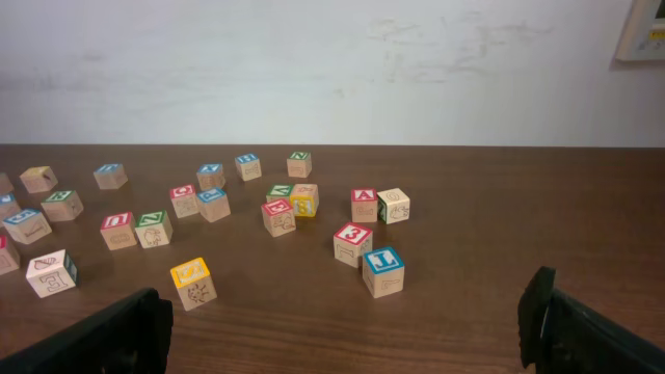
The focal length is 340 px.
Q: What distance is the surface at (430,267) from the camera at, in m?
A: About 0.343 m
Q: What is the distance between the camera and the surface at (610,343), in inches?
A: About 2.5 in
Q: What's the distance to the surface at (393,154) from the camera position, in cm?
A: About 58.4 cm
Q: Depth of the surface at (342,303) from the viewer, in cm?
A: About 30.9 cm
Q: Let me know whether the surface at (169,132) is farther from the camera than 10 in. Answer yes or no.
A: Yes
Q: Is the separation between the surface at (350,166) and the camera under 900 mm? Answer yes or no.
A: Yes
